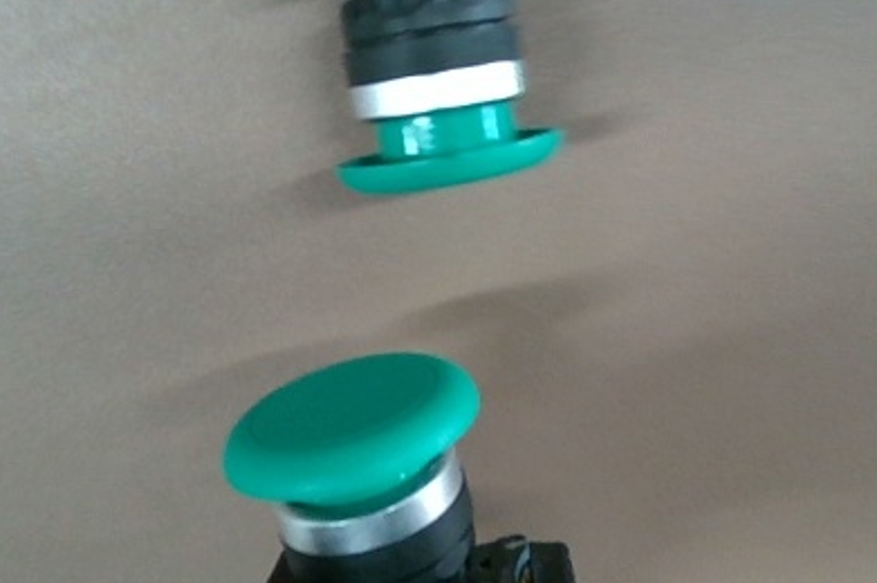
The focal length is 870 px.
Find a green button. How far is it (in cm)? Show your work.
Pixel: (346, 433)
Endpoints: (230, 440), (471, 422)
Apparent size = √((471 − 230)² + (440 − 422)²) = 242 px
True size ≈ 3.6 cm
Distance from the camera = focal length × true size / apparent size = 870 × 3.6 / 242 = 12.9 cm
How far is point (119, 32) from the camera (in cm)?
15.6
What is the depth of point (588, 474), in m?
0.19
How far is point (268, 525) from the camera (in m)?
0.19
